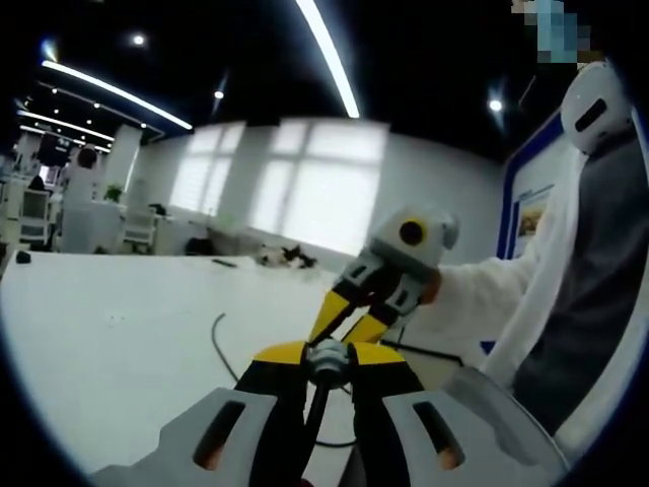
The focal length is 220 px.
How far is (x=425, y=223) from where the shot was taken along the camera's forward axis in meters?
0.19

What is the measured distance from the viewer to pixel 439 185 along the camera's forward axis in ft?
6.97

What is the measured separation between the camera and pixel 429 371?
1.80m

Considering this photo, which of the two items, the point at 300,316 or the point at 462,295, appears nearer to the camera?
the point at 462,295

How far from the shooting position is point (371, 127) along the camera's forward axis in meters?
2.35

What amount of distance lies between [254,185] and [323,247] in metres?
1.30

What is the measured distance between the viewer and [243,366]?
408 mm

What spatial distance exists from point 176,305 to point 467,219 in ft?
8.46

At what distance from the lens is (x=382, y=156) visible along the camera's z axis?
231.6 centimetres

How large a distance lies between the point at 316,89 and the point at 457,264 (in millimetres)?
2825

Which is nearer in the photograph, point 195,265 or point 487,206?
point 195,265

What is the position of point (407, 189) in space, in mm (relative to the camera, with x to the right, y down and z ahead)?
(898, -626, 2235)

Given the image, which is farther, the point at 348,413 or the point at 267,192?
the point at 267,192

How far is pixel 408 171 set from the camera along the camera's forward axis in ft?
7.33

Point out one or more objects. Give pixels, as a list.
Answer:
- cable gland (327, 357)

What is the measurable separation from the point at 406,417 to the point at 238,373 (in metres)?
0.46

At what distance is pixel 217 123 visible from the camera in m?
2.98

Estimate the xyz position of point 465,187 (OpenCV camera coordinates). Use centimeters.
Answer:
(159.5, -66.5, 202.8)
